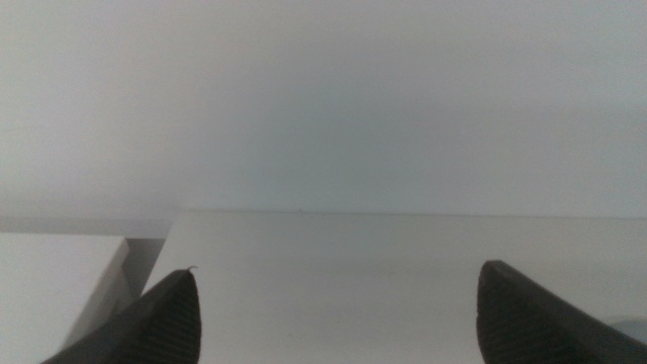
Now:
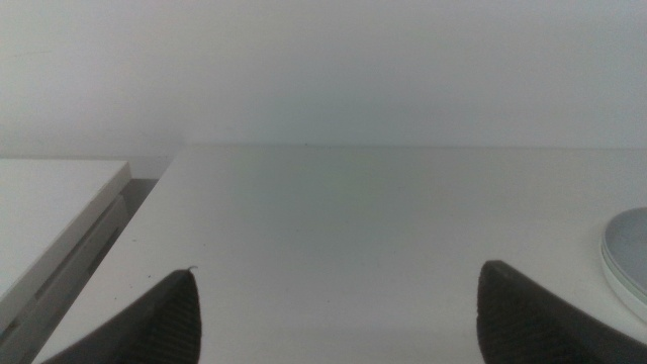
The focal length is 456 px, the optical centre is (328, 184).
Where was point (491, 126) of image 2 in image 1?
[483, 197]
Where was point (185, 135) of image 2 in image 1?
[184, 203]
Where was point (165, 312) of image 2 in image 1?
on the gripper
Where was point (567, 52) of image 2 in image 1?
[559, 133]
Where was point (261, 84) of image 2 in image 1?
[257, 159]
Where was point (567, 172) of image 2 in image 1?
[553, 250]
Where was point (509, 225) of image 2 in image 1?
hidden
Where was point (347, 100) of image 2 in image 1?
[342, 173]
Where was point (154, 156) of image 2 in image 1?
[153, 220]
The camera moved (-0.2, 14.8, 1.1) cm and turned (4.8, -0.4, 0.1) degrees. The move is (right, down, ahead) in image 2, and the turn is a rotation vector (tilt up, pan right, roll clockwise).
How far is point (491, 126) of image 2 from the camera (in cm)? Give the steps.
In image 1: (483, 197)
Lens distortion: small
With the camera's turn undone = (483, 197) rotated by (-4.8, 0.4, -0.1) degrees = (488, 235)
Disparity in y = 235 - 126 = 109 px
Pixels from centre = 235 - 184 = 51 px
Depth = (focal length * move down - pixels from centre * move ahead) / disparity = (456 * 14.8 - 51 * 1.1) / 109 = (6748.8 - 56.1) / 109 = 6692.7 / 109 = 61.4 cm
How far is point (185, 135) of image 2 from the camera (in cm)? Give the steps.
In image 1: (184, 203)
Lens distortion: small
With the camera's turn undone = (184, 203) rotated by (-4.8, 0.4, -0.1) degrees = (187, 242)
Disparity in y = 242 - 135 = 107 px
Pixels from centre = 242 - 184 = 58 px
Depth = (focal length * move down - pixels from centre * move ahead) / disparity = (456 * 14.8 - 58 * 1.1) / 107 = (6748.8 - 63.8) / 107 = 6685 / 107 = 62.5 cm
